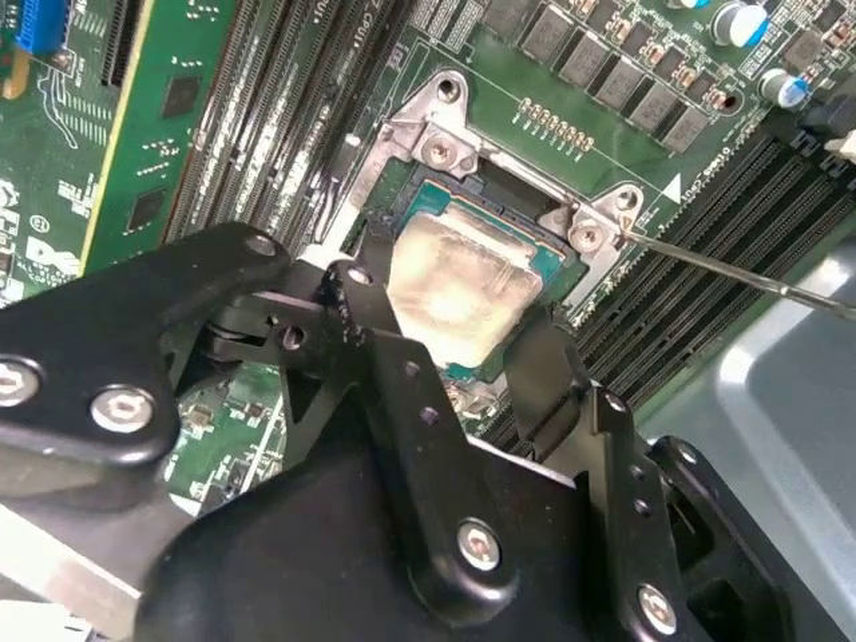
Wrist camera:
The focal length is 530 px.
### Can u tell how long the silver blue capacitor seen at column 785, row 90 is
1.1 cm

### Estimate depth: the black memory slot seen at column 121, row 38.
11.3 cm

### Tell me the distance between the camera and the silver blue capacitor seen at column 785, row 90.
12.0 cm

